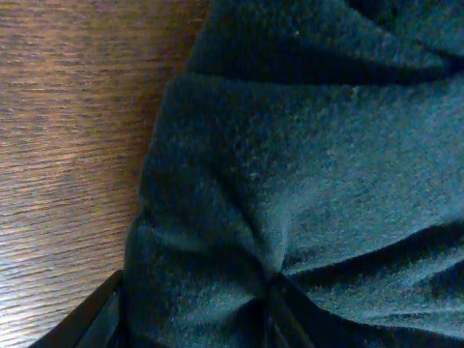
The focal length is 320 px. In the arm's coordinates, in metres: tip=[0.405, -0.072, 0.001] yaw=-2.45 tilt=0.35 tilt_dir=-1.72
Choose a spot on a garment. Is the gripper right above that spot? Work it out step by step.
Garment: pixel (326, 169)
Going straight down, the gripper lands at: (196, 285)
Error right in the image ≈ 0.041 m
Error up in the image ≈ 0.034 m
Image right, in the arm's axes = (cos(yaw), sin(yaw)) = (cos(-2.45), sin(-2.45)) = (-0.770, -0.638)
Image up, in the arm's axes = (-sin(yaw), cos(yaw)) = (0.638, -0.770)
Move = error right × image right + error up × image up = 0.041 × (-0.770, -0.638) + 0.034 × (0.638, -0.770) = (-0.010, -0.052) m
Target = tip + move = (0.405, -0.072) + (-0.010, -0.052) = (0.395, -0.124) m
Distance to move = √((-0.010)² + (-0.052)²) = 0.053 m
Lined up (within 0.02 m)? 0.053 ≥ 0.02, so no
